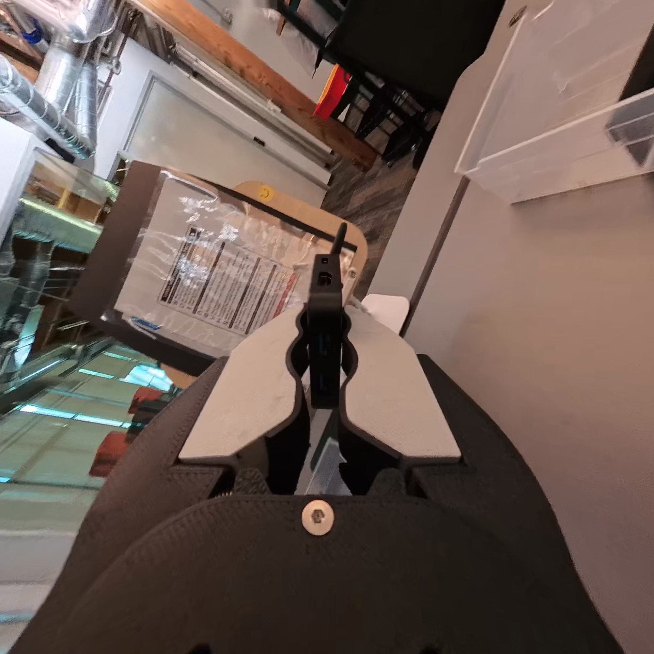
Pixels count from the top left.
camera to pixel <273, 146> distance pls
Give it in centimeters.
Approximately 370.1 centimeters.

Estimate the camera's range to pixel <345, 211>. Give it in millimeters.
Looks like 3158 millimeters.

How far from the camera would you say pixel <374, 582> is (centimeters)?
Its depth is about 4.3 centimeters.

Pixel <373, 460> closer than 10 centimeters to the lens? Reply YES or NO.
YES.

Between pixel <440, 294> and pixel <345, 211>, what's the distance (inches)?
Around 118.3 inches.

